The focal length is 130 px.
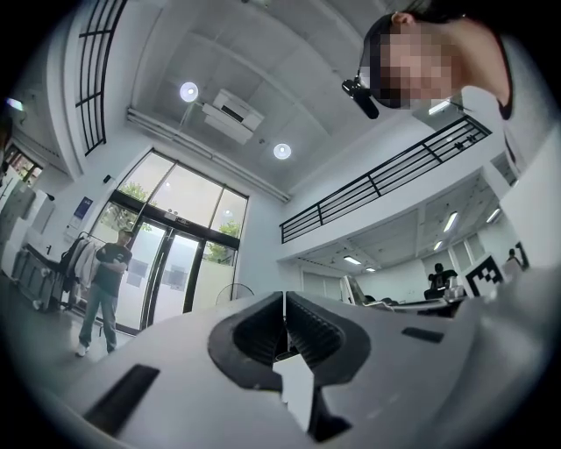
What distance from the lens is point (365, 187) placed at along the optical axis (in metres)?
2.888

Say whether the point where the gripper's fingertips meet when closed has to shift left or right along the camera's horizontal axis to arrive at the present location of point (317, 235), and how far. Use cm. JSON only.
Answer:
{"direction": "right", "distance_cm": 92.7}

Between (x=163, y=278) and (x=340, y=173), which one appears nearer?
(x=163, y=278)

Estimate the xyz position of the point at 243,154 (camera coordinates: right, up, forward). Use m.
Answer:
(-1.499, 2.743, 4.736)

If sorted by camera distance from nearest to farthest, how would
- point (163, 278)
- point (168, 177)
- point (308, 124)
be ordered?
point (163, 278)
point (168, 177)
point (308, 124)

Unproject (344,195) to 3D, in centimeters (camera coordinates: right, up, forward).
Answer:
(167.3, 77.1, 323.6)

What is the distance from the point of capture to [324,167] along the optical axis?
417.8 centimetres

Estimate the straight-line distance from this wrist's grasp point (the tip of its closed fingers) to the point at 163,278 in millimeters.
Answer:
3495

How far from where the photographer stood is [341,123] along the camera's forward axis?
12.468 ft

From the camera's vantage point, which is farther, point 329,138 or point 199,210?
point 329,138

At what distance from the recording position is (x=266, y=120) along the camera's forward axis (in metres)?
3.766

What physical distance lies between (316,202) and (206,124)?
15.150 ft

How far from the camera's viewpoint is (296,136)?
13.934 feet

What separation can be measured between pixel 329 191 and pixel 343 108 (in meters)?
3.043

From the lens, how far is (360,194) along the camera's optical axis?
2953mm

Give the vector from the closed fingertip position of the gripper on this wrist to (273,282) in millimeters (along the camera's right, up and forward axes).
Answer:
(-254, -1685, 3605)

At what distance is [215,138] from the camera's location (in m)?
4.027

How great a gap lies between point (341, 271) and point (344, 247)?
3.537 metres

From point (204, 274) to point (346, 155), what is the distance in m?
5.353

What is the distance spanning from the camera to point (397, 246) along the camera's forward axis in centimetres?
375.0

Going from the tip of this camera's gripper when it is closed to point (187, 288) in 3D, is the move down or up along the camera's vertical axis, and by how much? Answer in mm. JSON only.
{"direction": "down", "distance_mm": 1409}

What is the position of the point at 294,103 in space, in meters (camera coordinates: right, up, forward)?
(0.398, 3.801, 3.254)

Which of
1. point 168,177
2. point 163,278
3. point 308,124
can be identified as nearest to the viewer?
point 163,278

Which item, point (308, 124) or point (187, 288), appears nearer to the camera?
point (187, 288)

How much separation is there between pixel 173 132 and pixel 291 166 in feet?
14.254

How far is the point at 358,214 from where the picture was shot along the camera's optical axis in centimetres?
269.3

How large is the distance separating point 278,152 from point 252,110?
4.701ft
